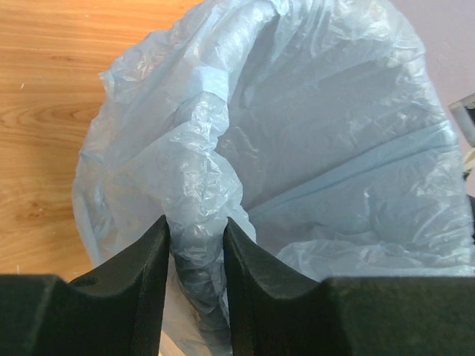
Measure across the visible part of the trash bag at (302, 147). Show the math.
Real size ≈ 27.7 cm
Edge pixels: (75, 217), (440, 106)
Size in pixels = sqrt((440 - 75)^2 + (217 - 106)^2) = 382 px
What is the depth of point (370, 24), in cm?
20.9
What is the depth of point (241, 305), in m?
0.078
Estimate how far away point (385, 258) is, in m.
0.266
